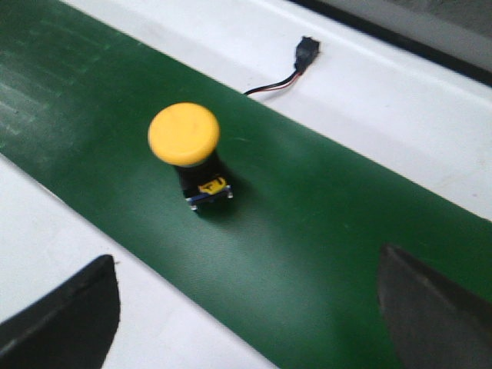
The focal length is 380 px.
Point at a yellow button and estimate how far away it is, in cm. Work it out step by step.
Location: (183, 131)
Edge pixels: (148, 134), (218, 134)
Size in the image = 218 - 148 = 70 px
Actual size ≈ 3.6 cm
Distance from the camera = focal length * actual size / size in the image = 380 * 3.6 / 70 = 19.5 cm
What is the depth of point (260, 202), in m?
0.257
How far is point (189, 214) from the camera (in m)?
0.257
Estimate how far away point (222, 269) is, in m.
0.239
